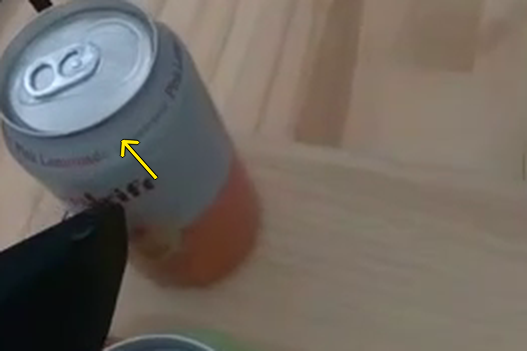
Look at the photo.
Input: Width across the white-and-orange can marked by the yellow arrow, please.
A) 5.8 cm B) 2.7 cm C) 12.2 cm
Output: A)
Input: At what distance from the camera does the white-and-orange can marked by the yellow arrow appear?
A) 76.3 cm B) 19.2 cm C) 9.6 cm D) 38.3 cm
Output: B)
